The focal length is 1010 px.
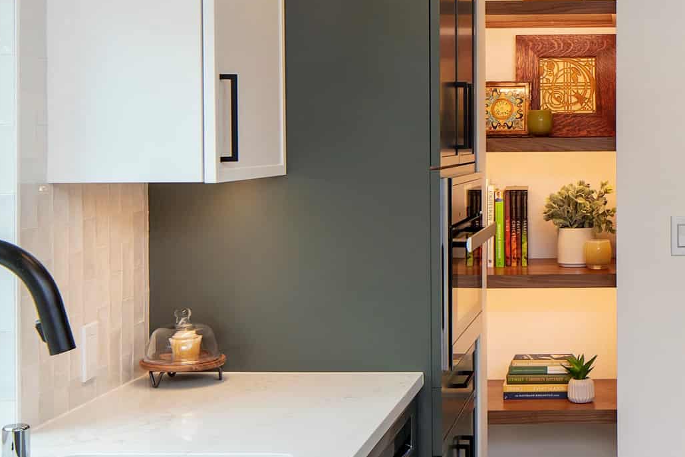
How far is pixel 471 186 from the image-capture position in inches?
109

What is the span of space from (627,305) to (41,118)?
1.88 metres

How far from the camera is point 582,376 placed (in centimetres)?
340

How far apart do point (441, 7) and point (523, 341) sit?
1.68m

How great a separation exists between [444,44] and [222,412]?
1.03 meters

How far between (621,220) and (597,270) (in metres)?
0.28

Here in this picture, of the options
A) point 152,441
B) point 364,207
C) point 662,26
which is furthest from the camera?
point 662,26

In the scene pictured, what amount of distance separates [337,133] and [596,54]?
1443 mm

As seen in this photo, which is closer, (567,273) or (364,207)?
(364,207)

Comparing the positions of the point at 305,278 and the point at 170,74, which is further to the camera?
the point at 305,278

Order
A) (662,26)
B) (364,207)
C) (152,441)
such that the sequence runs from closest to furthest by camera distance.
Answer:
(152,441)
(364,207)
(662,26)

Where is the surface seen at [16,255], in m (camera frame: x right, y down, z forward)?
(-0.42, 0.03, 1.34)

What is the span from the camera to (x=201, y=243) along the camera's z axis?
246cm

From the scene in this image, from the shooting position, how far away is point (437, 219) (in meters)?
2.42

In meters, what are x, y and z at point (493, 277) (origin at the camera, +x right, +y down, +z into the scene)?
(0.49, 0.16, 3.30)

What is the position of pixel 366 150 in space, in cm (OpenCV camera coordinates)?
(6, -19, 243)

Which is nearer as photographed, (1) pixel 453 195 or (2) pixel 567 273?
(1) pixel 453 195

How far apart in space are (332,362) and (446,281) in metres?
0.34

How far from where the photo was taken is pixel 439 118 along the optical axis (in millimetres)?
2413

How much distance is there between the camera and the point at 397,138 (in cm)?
241

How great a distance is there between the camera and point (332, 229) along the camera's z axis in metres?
2.45

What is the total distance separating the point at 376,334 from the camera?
8.05 ft

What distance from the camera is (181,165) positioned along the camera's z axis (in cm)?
195
